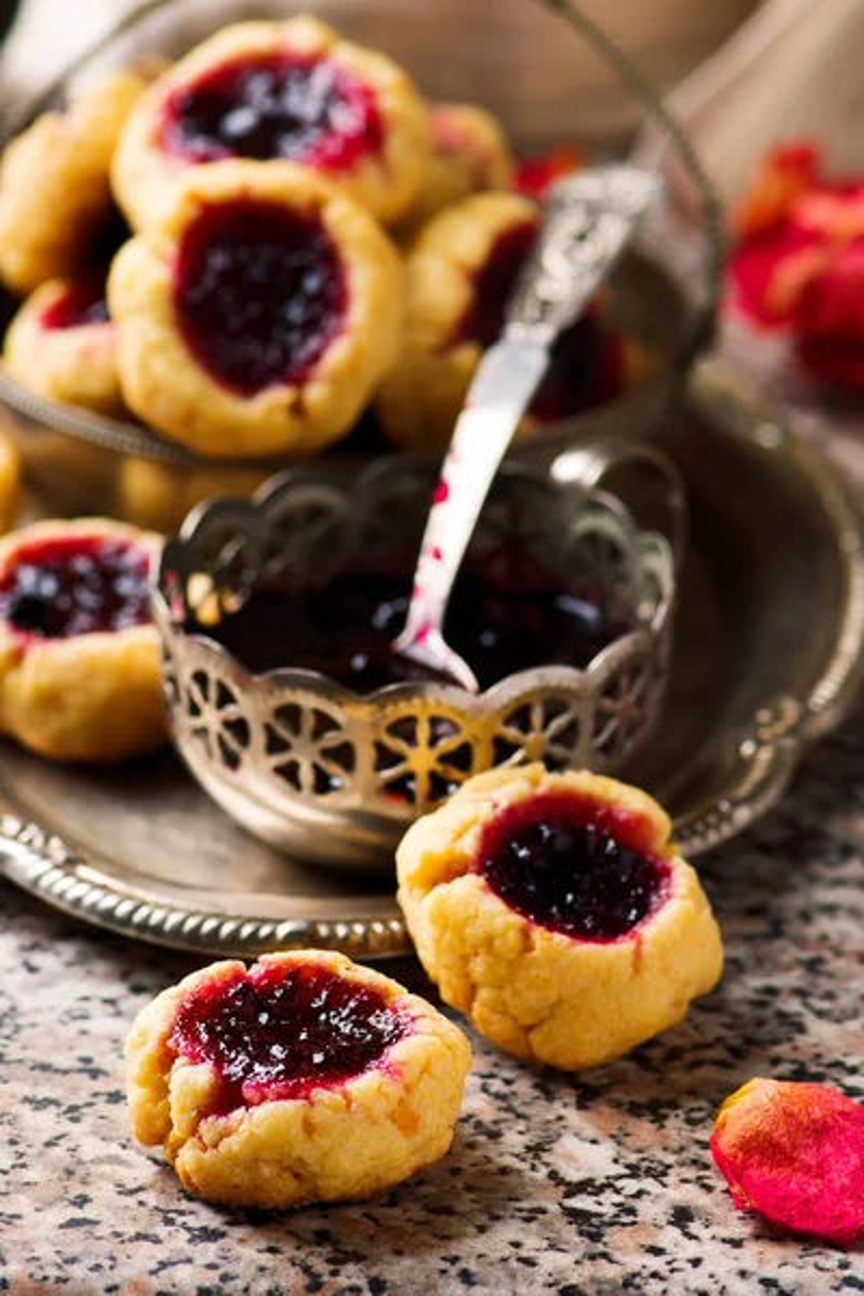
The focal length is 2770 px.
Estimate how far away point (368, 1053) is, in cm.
39.0
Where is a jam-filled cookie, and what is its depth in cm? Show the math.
Pixel: (294, 1081)
Edges: (130, 1076), (463, 1081)
Apparent span = sqrt((463 - 130)**2 + (1081 - 1076)**2) = 333 px
Real span ~ 4.7 cm
Distance = focal length * real span / apparent span = 2770 * 4.7 / 333 = 39.1 cm
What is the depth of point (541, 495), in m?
0.49
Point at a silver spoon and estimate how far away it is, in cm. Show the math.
Pixel: (515, 381)
Edges: (402, 653), (605, 169)
Apparent span = sqrt((605 - 402)**2 + (653 - 169)**2) = 525 px
Real span ~ 9.5 cm
Distance = focal length * real span / apparent span = 2770 * 9.5 / 525 = 50.1 cm
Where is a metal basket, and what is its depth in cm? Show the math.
Pixel: (413, 729)
Edges: (167, 698), (668, 616)
Apparent span = sqrt((668 - 167)**2 + (698 - 616)**2) = 508 px
Real span ~ 8.1 cm
Distance = focal length * real span / apparent span = 2770 * 8.1 / 508 = 44.2 cm
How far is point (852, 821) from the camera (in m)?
0.48
